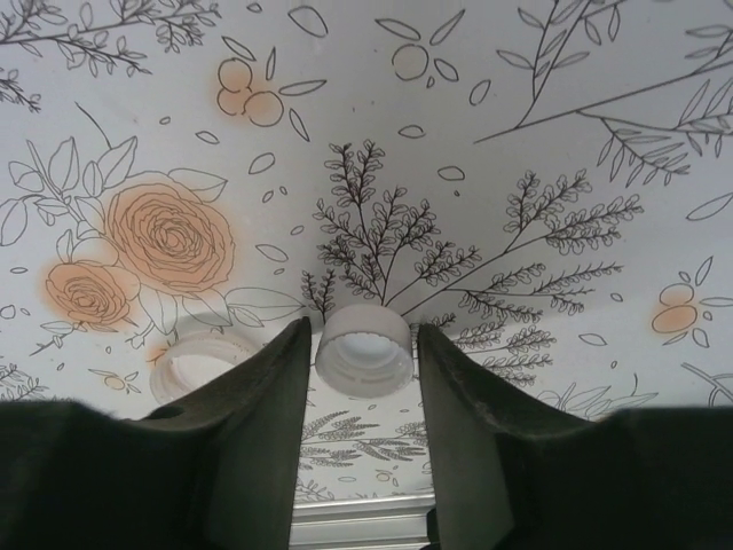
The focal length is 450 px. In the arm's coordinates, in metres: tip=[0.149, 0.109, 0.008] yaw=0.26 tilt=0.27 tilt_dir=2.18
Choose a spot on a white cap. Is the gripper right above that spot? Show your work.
White cap: pixel (364, 350)
Where the gripper would land: (363, 331)
Error right in the image: about 0.001 m
Error up in the image: about -0.001 m
Image right, in the arm's axes = (cos(yaw), sin(yaw)) = (cos(0.26), sin(0.26)) = (0.966, 0.257)
Image up, in the arm's axes = (-sin(yaw), cos(yaw)) = (-0.257, 0.966)
Move = error right * image right + error up * image up = 0.001 * (0.966, 0.257) + (-0.001) * (-0.257, 0.966) = (0.001, -0.001) m
New position = tip + move = (0.149, 0.109) + (0.001, -0.001) = (0.150, 0.108) m
Distance to move = sqrt(0.001^2 + (-0.001)^2) = 0.001 m
Lined up (within 0.02 m)? 0.001 < 0.02, so yes
